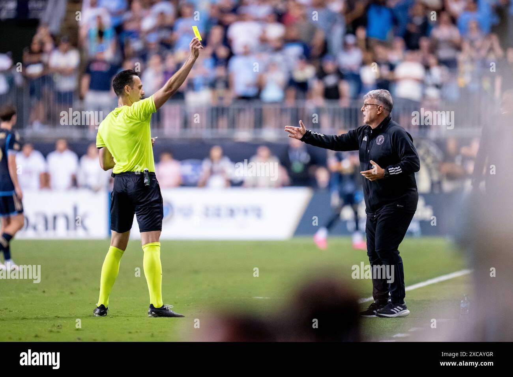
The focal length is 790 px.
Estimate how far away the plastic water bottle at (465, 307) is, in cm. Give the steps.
Edge pixels: (465, 294), (464, 317)
Real size ≈ 24.1 cm
Size in pixels = √((465 - 464)² + (317 - 294)²) = 23 px
Distance from the camera = focal length · real size / size in pixels = 790 · 24.1 / 23 = 827.8 cm
